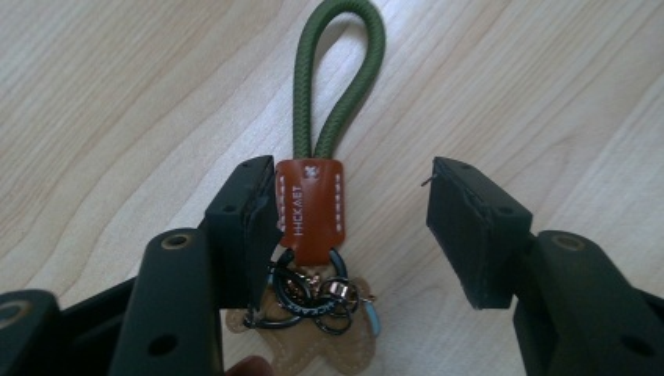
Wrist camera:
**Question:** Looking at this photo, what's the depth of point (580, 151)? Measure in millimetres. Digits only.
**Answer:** 138

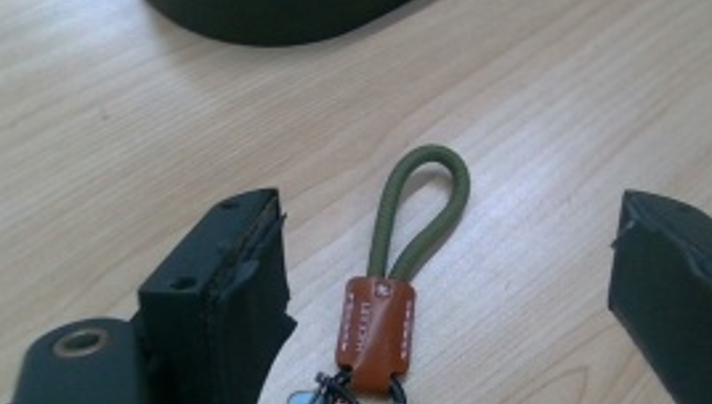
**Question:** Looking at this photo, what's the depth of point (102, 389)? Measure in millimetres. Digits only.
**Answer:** 66

